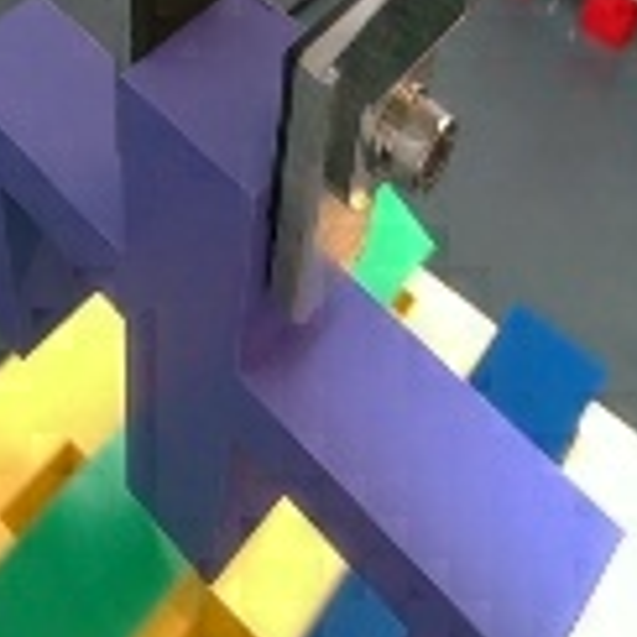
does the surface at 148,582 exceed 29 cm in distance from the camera no
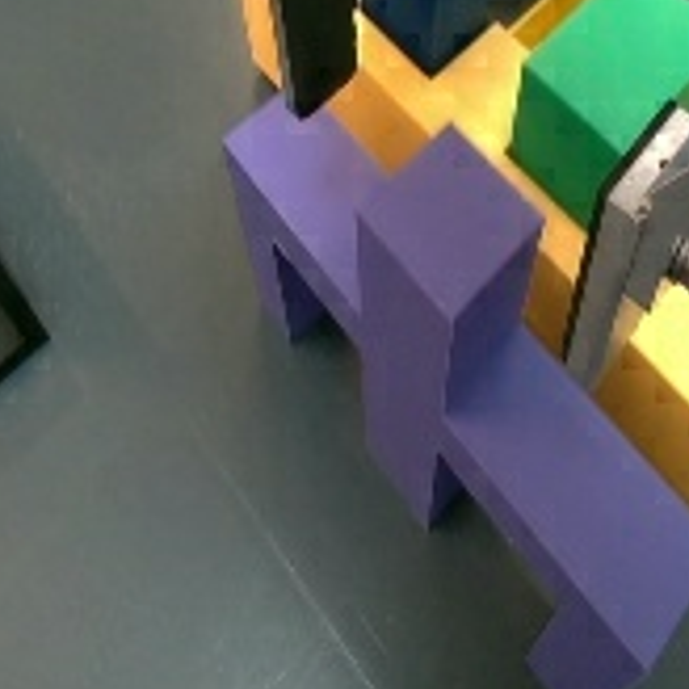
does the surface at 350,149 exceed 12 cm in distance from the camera yes
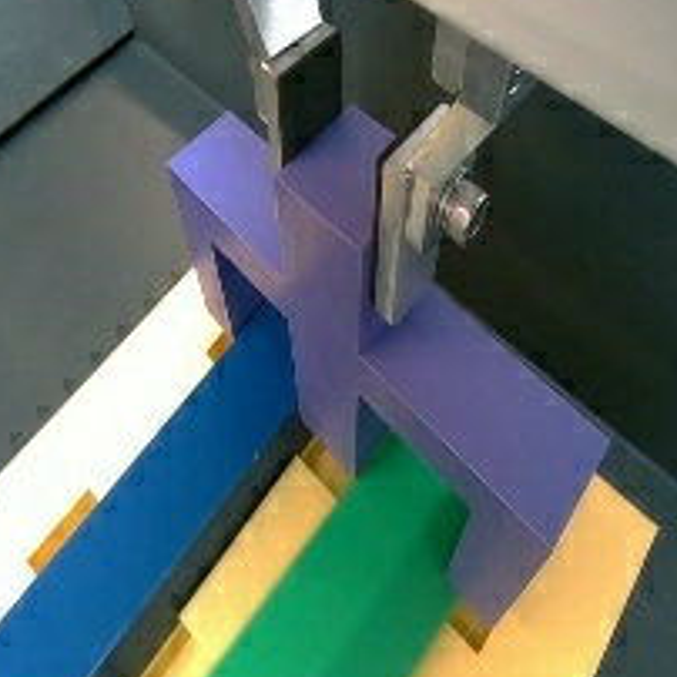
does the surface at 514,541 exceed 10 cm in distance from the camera yes
